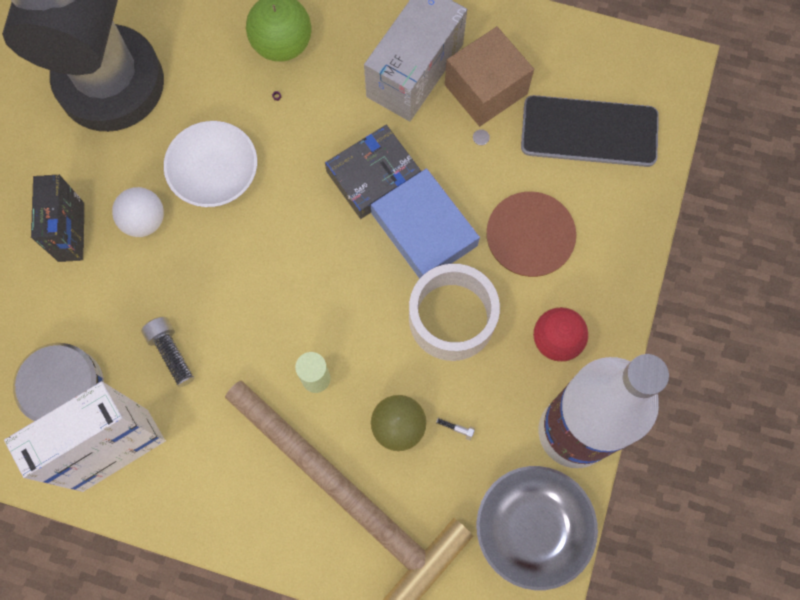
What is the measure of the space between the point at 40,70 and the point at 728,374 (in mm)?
1419

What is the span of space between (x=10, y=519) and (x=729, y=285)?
152.2 centimetres

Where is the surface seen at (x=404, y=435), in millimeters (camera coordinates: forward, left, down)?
(924, -4, 134)

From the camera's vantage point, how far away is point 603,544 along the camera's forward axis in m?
1.811

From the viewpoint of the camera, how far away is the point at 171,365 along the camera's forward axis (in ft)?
3.194

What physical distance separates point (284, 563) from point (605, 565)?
1.031 meters

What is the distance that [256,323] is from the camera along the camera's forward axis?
1.008m

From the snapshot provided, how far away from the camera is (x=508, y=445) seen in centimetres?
97.2

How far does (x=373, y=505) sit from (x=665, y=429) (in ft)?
3.580

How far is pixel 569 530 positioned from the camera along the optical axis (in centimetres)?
94.2

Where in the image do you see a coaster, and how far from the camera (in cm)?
(531, 234), 103.1 cm

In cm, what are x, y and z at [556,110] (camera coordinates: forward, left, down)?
(106.8, -17.8, -21.6)

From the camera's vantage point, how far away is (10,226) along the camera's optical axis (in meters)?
1.039

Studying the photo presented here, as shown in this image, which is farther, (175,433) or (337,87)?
(337,87)

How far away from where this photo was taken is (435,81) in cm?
107.6

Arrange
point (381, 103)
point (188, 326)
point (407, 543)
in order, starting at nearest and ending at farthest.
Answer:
point (407, 543)
point (188, 326)
point (381, 103)

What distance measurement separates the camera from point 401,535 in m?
0.924
